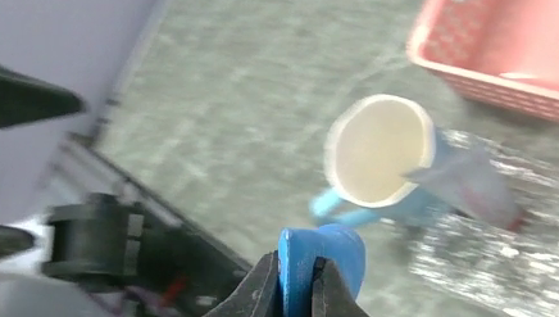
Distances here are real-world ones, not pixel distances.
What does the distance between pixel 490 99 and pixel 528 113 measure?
33 millimetres

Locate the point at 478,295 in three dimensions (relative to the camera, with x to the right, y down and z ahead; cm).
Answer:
(16.0, 11.0, 43.0)

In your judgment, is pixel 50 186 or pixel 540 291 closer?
pixel 540 291

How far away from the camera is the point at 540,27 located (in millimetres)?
466

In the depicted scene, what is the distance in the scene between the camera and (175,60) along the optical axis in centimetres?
74.2

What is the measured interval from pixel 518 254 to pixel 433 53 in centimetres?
17.4

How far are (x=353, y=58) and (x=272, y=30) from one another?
125 mm

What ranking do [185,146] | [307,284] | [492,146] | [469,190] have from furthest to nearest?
[185,146] → [492,146] → [469,190] → [307,284]

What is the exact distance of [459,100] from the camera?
49.2 cm

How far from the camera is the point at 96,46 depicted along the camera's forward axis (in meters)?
0.808

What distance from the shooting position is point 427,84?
51.6cm

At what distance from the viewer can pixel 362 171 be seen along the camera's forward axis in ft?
1.391

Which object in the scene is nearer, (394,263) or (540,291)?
(540,291)

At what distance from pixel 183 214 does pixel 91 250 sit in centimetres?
15.0

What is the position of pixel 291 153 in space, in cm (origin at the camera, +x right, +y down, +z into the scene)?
(1.4, -0.5, 58.5)

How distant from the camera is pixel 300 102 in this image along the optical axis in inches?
23.60

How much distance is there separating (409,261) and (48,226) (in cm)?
33.6

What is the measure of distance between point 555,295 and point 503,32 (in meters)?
0.231

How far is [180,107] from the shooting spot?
0.709 metres

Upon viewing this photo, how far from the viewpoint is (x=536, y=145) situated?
1.444 ft

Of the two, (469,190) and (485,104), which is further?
(485,104)

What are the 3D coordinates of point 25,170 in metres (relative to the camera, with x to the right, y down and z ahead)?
(-0.355, 0.018, 0.804)

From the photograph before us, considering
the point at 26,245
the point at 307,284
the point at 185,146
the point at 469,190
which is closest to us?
the point at 307,284
